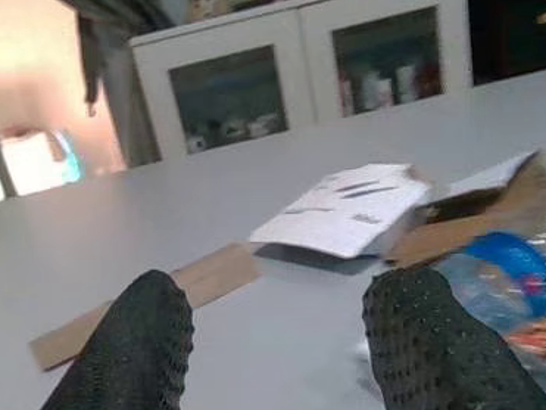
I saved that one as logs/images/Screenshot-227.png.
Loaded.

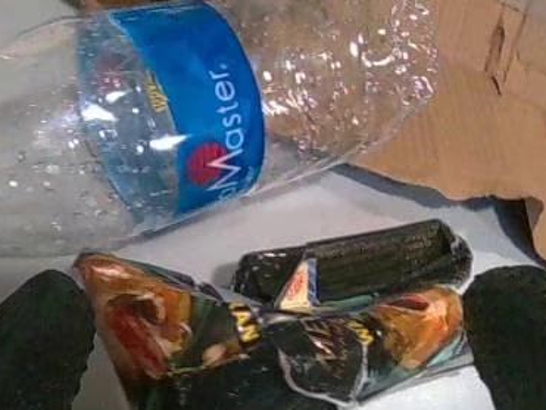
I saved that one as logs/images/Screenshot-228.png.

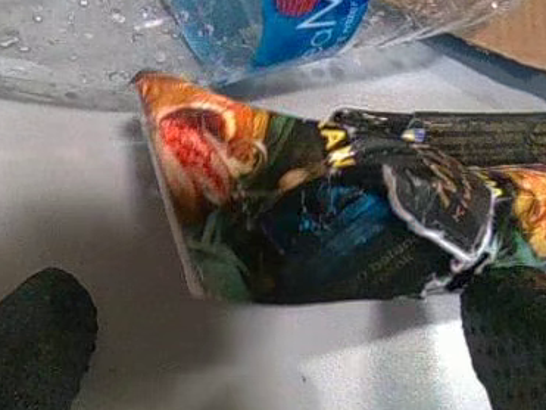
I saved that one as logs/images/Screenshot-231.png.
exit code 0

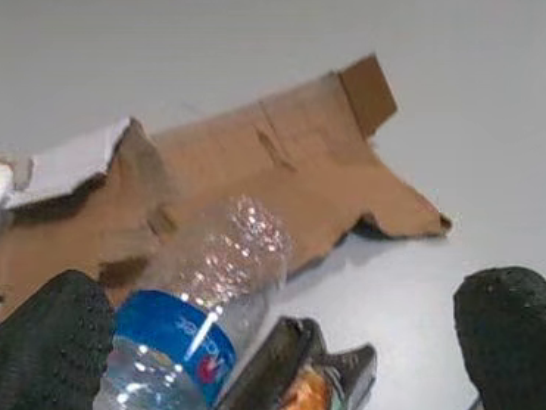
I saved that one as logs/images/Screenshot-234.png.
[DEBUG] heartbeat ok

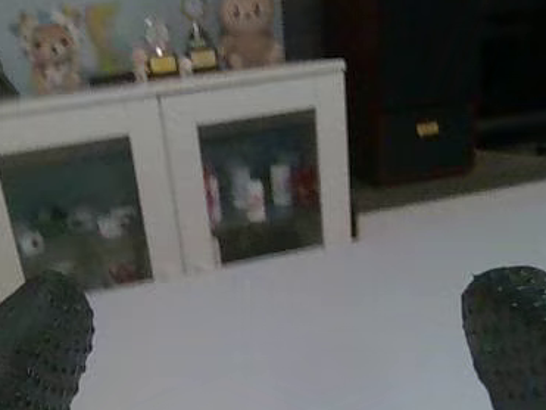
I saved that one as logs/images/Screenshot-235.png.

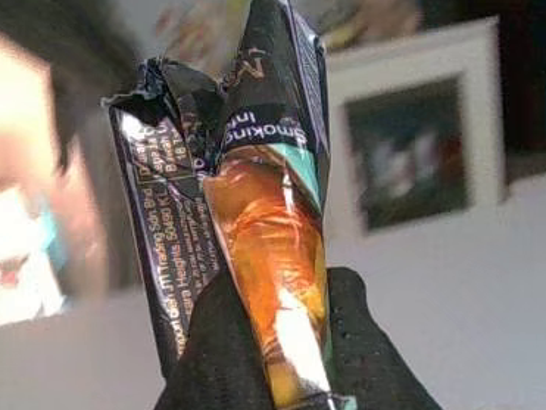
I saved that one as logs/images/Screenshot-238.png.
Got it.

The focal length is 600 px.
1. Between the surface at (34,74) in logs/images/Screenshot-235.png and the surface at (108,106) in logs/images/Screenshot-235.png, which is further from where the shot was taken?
The surface at (34,74) in logs/images/Screenshot-235.png.
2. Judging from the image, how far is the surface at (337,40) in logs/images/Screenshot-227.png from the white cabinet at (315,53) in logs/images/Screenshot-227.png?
5.4 centimeters.
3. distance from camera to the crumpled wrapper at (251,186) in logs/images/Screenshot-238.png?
8.2 centimeters.
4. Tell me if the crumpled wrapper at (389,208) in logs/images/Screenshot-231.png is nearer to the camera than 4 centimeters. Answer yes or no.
No.
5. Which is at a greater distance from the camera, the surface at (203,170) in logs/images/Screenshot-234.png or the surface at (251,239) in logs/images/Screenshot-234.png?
The surface at (203,170) in logs/images/Screenshot-234.png.
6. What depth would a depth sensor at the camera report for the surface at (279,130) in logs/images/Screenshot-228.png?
14.7 centimeters.
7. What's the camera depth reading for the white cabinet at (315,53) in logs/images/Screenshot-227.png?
123.7 centimeters.
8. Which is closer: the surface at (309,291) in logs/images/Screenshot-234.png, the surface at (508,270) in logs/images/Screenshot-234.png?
The surface at (508,270) in logs/images/Screenshot-234.png.
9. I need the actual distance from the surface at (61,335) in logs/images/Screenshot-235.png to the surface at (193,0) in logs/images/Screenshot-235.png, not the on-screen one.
122.1 centimeters.
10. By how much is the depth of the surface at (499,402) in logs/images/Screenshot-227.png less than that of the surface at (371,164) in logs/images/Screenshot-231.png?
2.1 centimeters.
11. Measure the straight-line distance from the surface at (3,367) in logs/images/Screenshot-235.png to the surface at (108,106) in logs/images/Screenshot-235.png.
95.2 centimeters.
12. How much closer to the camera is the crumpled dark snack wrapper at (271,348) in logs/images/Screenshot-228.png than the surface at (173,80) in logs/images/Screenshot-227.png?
110.1 centimeters.
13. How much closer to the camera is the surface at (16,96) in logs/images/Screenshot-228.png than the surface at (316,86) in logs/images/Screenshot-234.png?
28.6 centimeters.
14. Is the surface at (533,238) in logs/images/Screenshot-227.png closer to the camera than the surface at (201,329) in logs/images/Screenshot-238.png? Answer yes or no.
No.
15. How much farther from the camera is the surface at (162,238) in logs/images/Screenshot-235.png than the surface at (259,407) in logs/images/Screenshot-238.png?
100.0 centimeters.
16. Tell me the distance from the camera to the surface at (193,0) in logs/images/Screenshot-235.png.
122.0 centimeters.
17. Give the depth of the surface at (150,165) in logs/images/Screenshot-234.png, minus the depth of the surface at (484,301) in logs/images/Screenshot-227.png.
5.2 centimeters.
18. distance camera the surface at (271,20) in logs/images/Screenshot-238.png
11.3 centimeters.
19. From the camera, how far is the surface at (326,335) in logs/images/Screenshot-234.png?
26.7 centimeters.
